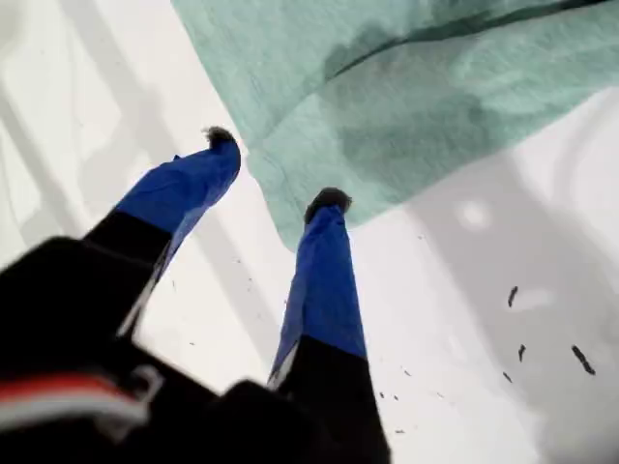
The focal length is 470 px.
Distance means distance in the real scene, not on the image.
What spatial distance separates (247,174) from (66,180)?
7.75 inches

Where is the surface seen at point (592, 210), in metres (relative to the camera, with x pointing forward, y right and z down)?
(0.188, 0.112, -0.009)

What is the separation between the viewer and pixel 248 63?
244 millimetres

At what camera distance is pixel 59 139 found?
374mm

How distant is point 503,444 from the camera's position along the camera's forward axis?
260 millimetres

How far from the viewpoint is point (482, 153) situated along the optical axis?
0.658 feet

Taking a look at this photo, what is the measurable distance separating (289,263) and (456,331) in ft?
0.344

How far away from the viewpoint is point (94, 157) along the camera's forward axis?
1.178 ft

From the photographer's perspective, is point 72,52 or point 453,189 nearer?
point 453,189

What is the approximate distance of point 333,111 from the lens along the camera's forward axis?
22.0 centimetres

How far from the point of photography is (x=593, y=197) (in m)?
0.186

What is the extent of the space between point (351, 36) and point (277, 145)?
0.069 meters

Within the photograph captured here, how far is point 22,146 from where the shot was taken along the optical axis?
0.409 metres

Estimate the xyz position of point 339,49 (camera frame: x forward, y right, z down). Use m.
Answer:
(0.213, 0.015, -0.082)

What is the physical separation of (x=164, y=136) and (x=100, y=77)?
0.063 meters

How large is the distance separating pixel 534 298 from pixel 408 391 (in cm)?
10.2

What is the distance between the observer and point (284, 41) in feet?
0.743

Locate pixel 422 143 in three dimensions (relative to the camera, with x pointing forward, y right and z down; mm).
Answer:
(211, 51, -39)

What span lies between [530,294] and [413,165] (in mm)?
79

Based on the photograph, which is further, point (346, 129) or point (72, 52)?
point (72, 52)

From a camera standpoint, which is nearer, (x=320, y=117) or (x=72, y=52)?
(x=320, y=117)
